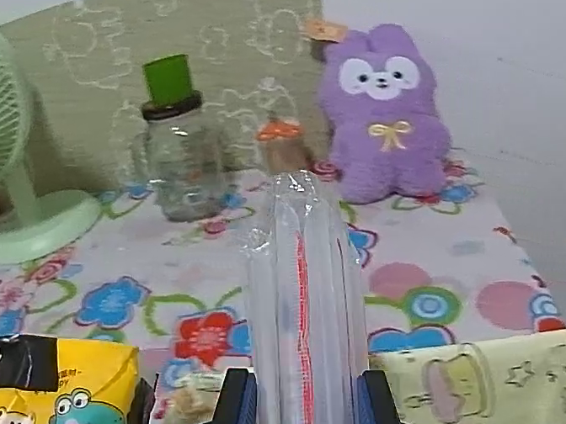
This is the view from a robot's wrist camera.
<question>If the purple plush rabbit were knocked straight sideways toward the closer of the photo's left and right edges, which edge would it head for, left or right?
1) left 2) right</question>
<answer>2)</answer>
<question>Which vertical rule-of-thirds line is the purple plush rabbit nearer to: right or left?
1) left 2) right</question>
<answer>2)</answer>
